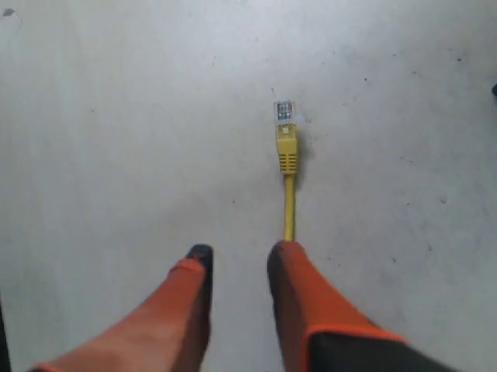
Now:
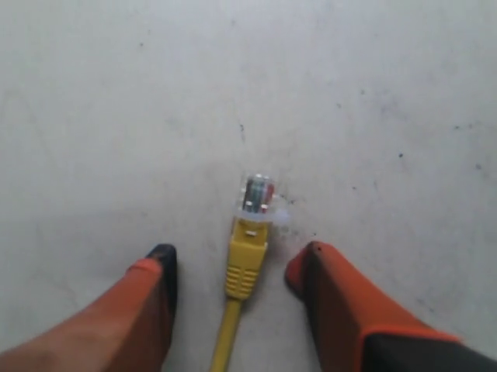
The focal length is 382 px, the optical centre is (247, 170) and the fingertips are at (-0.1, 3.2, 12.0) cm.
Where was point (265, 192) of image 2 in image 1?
[287, 107]
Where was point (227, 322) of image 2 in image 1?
[288, 193]
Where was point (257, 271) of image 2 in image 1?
[295, 155]
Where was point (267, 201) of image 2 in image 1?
[290, 111]
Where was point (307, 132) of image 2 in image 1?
[309, 81]
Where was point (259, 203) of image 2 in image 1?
[286, 113]
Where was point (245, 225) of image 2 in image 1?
[281, 127]
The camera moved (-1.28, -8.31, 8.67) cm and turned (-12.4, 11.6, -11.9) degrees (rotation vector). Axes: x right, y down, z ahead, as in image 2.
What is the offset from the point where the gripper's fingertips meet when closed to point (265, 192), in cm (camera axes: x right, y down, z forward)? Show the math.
In image 1: (287, 107)
Lens distortion: small
Without the rotation = (287, 107) rotated by (12.4, -11.6, 11.9) degrees = (232, 20)
Parallax in y = 20 − 192 = -172 px
Pixels from centre = 20 − 170 = -150 px
Depth = (focal length × move down − pixels from centre × move ahead) / parallax = (382 × (-8.31) − (-150) × 8.67) / (-172) = (-3174.42 − (-1300.5)) / (-172) = -1873.92 / (-172) = 10.9 cm
Right of the camera = (x − centre x) × depth / focal length = (265 − 247) × 10.9 / 382 = 0.5 cm
Down from the camera = (y − centre y) × depth / focal length = (192 − 170) × 10.9 / 382 = 0.6 cm
Offset = (right, down, depth) − fingertips = (0.5, 0.6, 10.9) − (-0.1, 3.2, 12.0) = (0.6, -2.6, -1.1) cm
Is that point where the fingertips would close? no
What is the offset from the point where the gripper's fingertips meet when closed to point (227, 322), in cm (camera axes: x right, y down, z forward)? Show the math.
In image 1: (288, 193)
Lens distortion: small
Without the rotation = (288, 193) rotated by (12.4, -11.6, 11.9) degrees = (214, 110)
Parallax in y = 110 − 322 = -212 px
Pixels from centre = 110 − 170 = -60 px
Depth = (focal length × move down − pixels from centre × move ahead) / parallax = (382 × (-8.31) − (-60) × 8.67) / (-212) = (-3174.42 − (-520.2)) / (-212) = -2654.22 / (-212) = 12.5 cm
Right of the camera = (x − centre x) × depth / focal length = (227 − 247) × 12.5 / 382 = -0.7 cm
Down from the camera = (y − centre y) × depth / focal length = (322 − 170) × 12.5 / 382 = 5.0 cm
Offset = (right, down, depth) − fingertips = (-0.7, 5.0, 12.5) − (-0.1, 3.2, 12.0) = (-0.6, 1.8, 0.5) cm
Is that point where the fingertips would close? no
